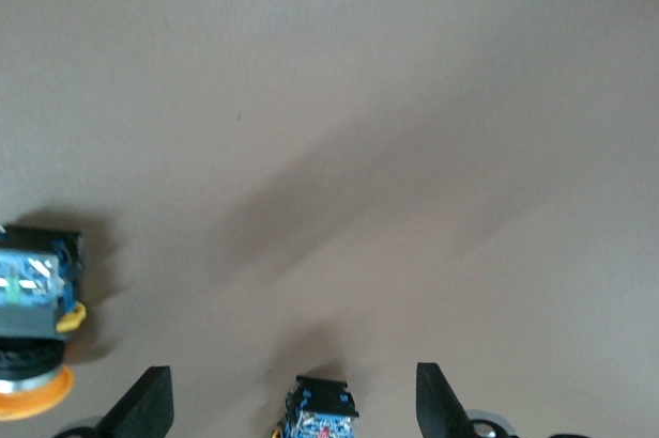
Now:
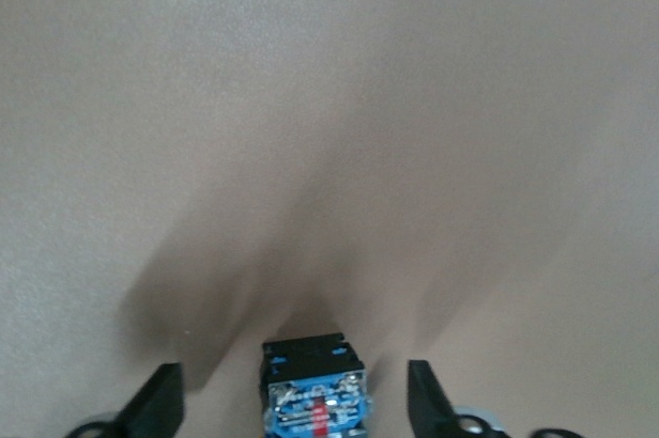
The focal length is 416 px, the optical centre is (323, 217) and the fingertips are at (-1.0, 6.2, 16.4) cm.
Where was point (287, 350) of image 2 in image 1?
[312, 388]
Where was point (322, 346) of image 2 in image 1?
[334, 391]
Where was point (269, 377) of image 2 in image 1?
[301, 404]
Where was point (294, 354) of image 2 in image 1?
[317, 392]
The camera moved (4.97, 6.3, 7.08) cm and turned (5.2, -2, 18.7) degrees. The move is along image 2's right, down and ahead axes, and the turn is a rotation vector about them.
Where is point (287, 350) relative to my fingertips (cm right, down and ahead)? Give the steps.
In image 1: (312, 388)
Lens distortion: small
With the camera's turn undone = (312, 388) rotated by (-5.2, 2, -18.7) degrees = (390, 425)
Parallax in x = 390 - 287 = 103 px
Pixels from centre = 390 - 323 = 67 px
Depth = (focal length * move right - pixels from centre * move ahead) / parallax = (416 * 4.97 - 67 * 7.08) / 103 = (2067.52 - 474.36) / 103 = 1593.16 / 103 = 15.5 cm
Right of the camera = (x - centre x) * depth / focal length = (287 - 323) * 15.5 / 416 = -1.3 cm
Down from the camera = (y - centre y) * depth / focal length = (350 - 217) * 15.5 / 416 = 5.0 cm
From the fingertips = (right, down, depth) - fingertips = (-1.3, 5.0, 15.5) - (-1.0, 6.2, 16.4) = (-0.3, -1.2, -0.9) cm
Is that point where the fingertips would close? maybe
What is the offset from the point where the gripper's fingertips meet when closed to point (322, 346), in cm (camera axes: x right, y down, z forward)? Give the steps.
In image 1: (334, 391)
Lens distortion: small
With the camera's turn undone = (334, 391) rotated by (-5.2, 2, -18.7) degrees = (413, 421)
Parallax in x = 413 - 322 = 91 px
Pixels from centre = 413 - 323 = 90 px
Depth = (focal length * move right - pixels from centre * move ahead) / parallax = (416 * 4.97 - 90 * 7.08) / 91 = (2067.52 - 637.2) / 91 = 1430.32 / 91 = 15.7 cm
Right of the camera = (x - centre x) * depth / focal length = (322 - 323) * 15.7 / 416 = 0.0 cm
Down from the camera = (y - centre y) * depth / focal length = (346 - 217) * 15.7 / 416 = 4.9 cm
From the fingertips = (right, down, depth) - fingertips = (0.0, 4.9, 15.7) - (-1.0, 6.2, 16.4) = (1.0, -1.3, -0.7) cm
Is that point where the fingertips would close? maybe
